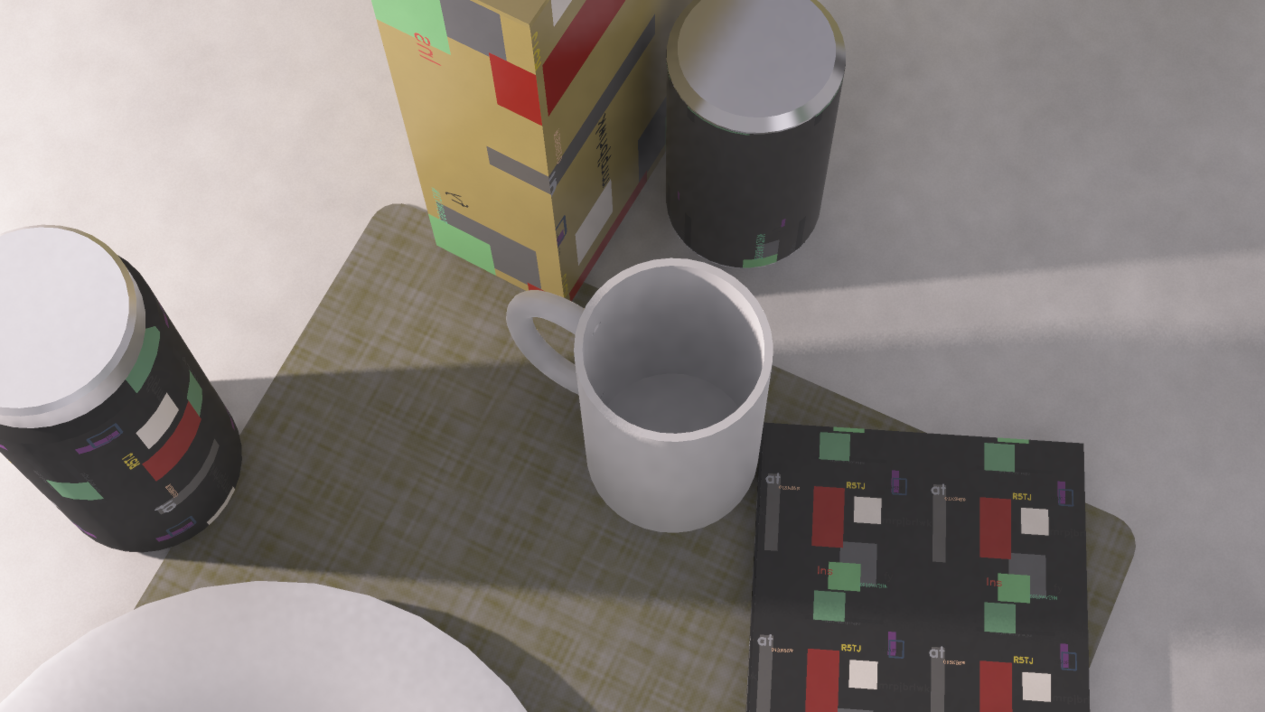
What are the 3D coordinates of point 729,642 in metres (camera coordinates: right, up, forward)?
(0.038, -0.111, 0.688)

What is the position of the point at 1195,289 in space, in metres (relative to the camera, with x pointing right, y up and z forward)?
(0.236, 0.028, 0.744)

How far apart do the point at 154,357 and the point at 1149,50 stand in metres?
0.456

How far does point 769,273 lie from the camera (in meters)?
0.750

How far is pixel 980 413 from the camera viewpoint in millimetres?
724

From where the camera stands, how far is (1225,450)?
716 millimetres

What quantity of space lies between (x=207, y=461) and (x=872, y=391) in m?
0.266

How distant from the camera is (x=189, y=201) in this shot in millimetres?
768

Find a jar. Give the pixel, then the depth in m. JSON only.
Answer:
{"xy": [107, 396], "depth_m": 0.581}

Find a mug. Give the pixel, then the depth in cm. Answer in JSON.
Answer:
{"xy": [661, 379], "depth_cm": 72.6}

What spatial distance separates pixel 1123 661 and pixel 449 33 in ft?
1.148

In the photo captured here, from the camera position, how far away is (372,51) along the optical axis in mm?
795

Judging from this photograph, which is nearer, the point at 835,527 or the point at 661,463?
the point at 661,463

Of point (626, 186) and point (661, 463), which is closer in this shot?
point (661, 463)

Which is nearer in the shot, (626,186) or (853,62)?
(626,186)

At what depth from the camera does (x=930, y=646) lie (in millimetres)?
676

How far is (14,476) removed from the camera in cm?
72.1

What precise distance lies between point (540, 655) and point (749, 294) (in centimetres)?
16.8

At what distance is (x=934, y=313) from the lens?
74.2cm
